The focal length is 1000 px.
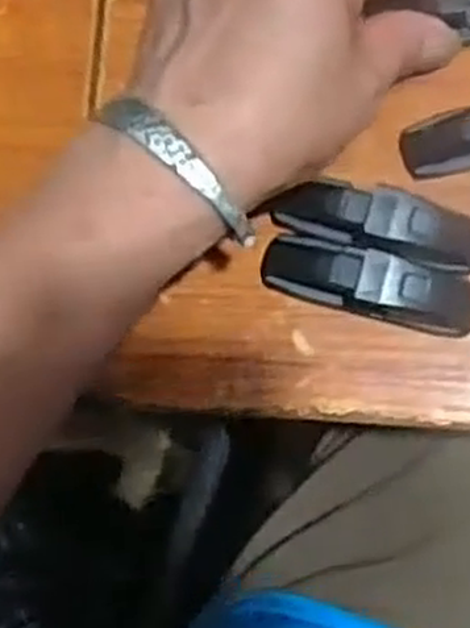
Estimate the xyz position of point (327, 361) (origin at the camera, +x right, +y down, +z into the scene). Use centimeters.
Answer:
(3.3, 1.7, 35.1)

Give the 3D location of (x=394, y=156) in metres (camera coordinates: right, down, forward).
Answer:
(0.057, -0.057, 0.354)

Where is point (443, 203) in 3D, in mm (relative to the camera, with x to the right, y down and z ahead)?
(74, -40, 350)

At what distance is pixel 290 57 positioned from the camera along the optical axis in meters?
0.29

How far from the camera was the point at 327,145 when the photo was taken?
0.30 m

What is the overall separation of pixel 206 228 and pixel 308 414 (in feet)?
0.29

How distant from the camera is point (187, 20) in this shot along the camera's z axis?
0.983 ft

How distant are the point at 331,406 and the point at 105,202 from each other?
0.371 ft

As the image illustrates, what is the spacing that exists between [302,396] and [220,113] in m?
0.11

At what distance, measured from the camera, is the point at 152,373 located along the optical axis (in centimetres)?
35.7

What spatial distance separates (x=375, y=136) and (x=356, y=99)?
2.13 inches

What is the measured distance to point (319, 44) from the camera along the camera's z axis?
0.956ft

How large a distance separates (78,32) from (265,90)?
0.12m

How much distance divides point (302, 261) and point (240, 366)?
0.142ft

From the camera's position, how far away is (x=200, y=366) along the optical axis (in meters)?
0.35

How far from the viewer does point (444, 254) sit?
1.100ft

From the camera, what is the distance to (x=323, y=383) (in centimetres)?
35.0

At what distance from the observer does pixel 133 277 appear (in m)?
0.29
